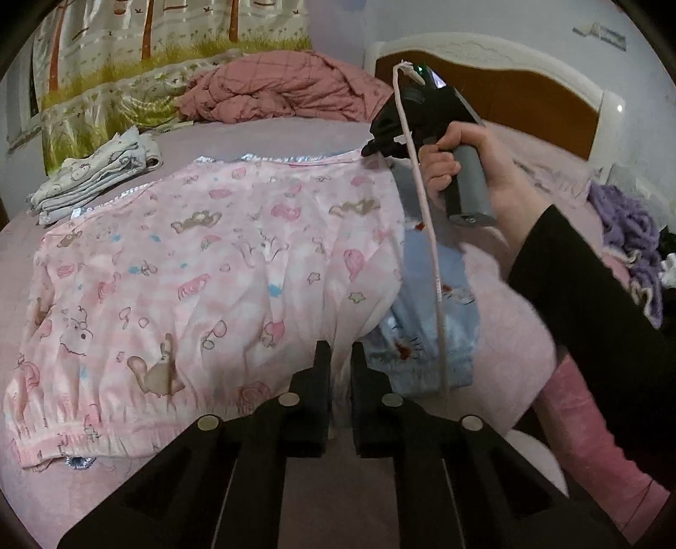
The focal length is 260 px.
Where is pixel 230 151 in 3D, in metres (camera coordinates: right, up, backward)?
(-0.230, 0.264, -0.481)

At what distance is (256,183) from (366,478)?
32.2cm

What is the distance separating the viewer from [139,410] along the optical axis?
0.095 metres

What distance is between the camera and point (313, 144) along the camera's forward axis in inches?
20.40

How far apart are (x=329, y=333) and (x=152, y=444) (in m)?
0.119

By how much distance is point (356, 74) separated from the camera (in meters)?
0.809

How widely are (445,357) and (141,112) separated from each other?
1425 millimetres

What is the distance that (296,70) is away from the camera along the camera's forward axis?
2.629 feet

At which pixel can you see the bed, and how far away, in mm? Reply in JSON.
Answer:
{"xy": [269, 133], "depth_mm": 613}

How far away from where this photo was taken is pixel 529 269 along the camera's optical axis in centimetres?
17.5

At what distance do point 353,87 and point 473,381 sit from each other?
100.8 cm

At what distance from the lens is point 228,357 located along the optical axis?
12.9 centimetres

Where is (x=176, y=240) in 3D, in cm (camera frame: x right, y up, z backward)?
(-14.8, 3.3, -20.7)

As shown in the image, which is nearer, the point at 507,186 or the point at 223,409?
the point at 223,409

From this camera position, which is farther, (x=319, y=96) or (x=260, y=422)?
(x=319, y=96)

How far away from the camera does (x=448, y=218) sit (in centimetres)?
20.3

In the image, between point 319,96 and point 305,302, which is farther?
point 319,96

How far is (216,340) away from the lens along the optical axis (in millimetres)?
133
